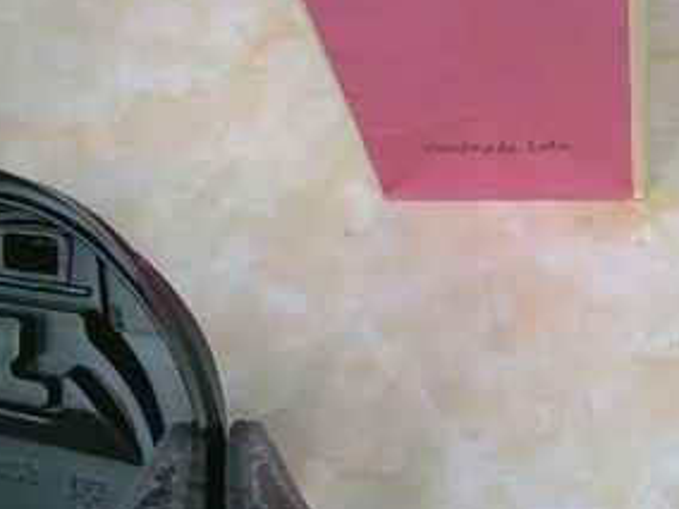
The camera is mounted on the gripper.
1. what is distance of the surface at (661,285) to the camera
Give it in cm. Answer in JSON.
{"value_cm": 42.7}
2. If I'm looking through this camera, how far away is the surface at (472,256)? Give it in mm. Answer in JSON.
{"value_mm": 450}
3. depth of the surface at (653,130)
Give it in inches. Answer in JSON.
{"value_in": 18.1}
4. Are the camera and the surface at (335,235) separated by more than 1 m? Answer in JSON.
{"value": false}
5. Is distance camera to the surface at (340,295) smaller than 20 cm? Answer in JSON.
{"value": false}
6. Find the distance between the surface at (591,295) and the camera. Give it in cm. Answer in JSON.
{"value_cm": 43.0}
